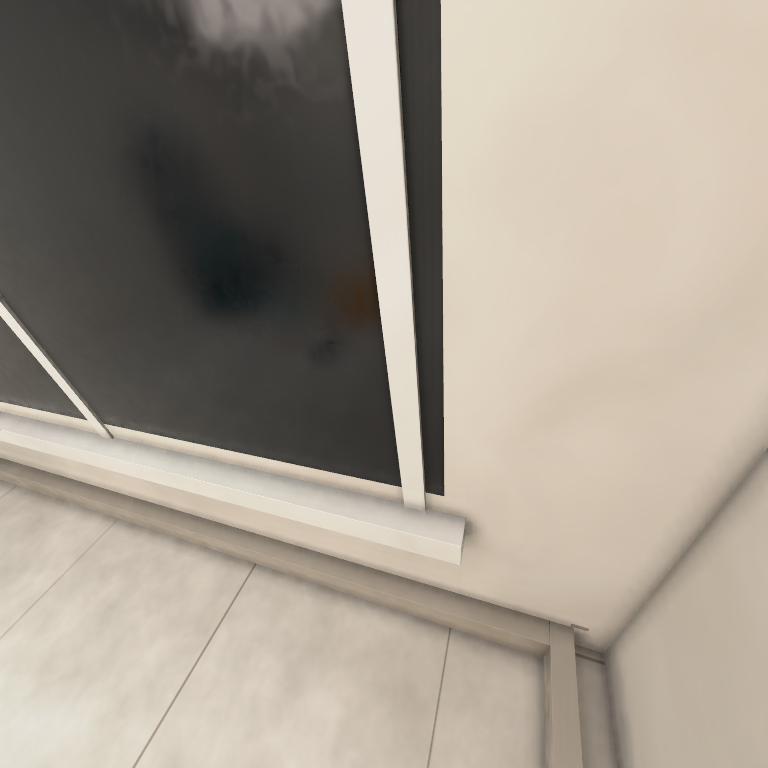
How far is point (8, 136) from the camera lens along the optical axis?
47.8 cm

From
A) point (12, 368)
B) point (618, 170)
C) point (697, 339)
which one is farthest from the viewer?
point (12, 368)

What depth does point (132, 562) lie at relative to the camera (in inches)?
44.80

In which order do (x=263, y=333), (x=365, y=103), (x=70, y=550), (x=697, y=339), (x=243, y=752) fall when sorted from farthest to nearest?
(x=70, y=550) → (x=243, y=752) → (x=263, y=333) → (x=697, y=339) → (x=365, y=103)

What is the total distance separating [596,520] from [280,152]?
675 millimetres

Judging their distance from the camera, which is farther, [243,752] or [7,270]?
[243,752]

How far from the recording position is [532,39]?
26.9 centimetres

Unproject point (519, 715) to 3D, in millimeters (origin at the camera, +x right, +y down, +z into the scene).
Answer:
(292, 714, 759)

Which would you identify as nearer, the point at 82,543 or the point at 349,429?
the point at 349,429

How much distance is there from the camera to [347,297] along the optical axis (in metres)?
0.461

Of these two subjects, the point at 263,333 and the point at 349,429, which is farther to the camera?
the point at 349,429

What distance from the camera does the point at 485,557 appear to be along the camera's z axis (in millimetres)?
738

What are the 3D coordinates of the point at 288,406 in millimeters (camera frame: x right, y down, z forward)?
(-174, 41, 641)

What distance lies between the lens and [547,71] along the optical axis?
10.89 inches

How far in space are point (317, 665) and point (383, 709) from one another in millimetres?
184

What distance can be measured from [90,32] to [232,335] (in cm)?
35.9

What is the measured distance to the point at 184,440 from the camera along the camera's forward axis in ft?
2.798

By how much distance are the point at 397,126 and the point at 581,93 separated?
15.1 centimetres

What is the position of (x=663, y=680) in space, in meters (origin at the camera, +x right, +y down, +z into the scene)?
(0.444, 0.471, 0.560)

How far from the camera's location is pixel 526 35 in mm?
269

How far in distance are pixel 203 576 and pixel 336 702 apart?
53.6cm

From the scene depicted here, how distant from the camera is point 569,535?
1.995 ft

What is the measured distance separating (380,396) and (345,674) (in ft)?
2.449
